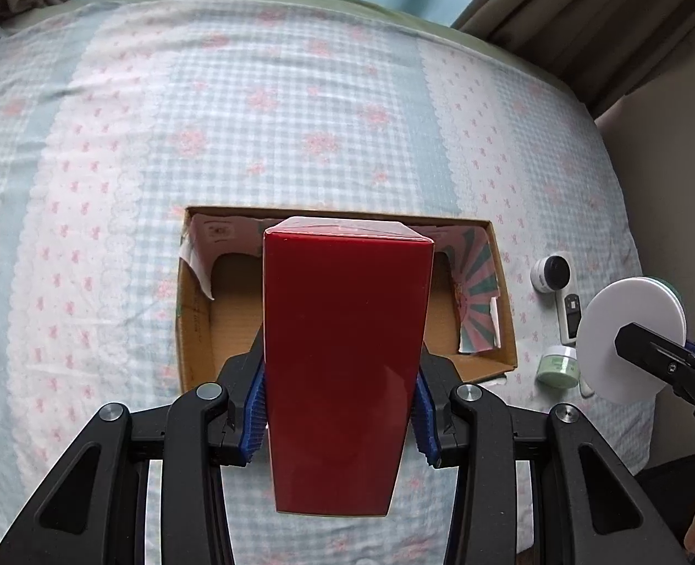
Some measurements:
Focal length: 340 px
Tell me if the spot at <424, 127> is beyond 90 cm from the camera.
No

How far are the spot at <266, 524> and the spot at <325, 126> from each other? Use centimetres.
~51.1 cm

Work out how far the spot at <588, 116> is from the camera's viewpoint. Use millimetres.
~684 mm

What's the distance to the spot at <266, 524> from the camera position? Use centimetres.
~30.1 cm

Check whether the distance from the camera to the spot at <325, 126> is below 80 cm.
Yes

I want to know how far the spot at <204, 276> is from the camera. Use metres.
~0.304 m

